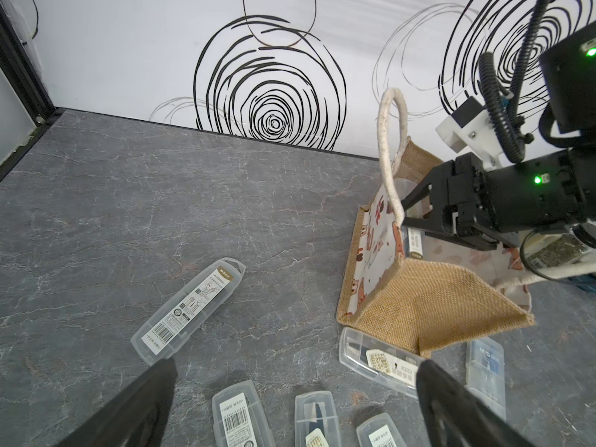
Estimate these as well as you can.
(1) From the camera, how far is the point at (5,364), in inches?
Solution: 9.2
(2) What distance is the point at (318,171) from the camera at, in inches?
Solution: 20.1
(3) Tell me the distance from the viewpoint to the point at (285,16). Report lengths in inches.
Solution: 16.7
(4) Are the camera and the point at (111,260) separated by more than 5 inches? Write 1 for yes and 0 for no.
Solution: 1
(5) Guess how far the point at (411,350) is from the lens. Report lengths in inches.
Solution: 12.6
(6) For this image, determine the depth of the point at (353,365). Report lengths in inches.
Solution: 11.7
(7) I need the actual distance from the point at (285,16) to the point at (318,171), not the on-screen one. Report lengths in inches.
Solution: 9.8
